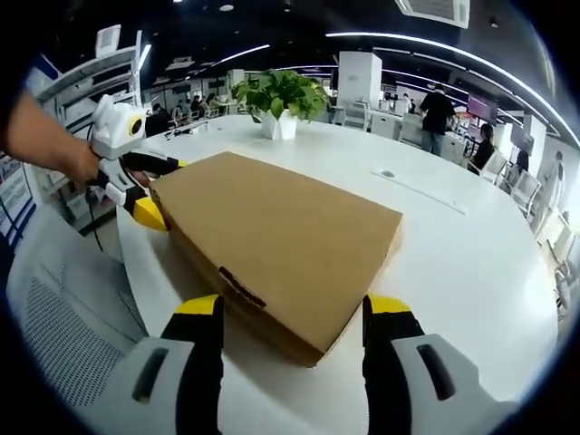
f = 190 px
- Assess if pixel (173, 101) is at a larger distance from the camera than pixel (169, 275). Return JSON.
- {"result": true}
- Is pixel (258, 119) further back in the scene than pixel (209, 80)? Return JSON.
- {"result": false}
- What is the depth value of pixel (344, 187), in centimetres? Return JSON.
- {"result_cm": 40.9}
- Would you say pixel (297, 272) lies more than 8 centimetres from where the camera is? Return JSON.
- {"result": true}
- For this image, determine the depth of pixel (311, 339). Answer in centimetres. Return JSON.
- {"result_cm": 8.0}
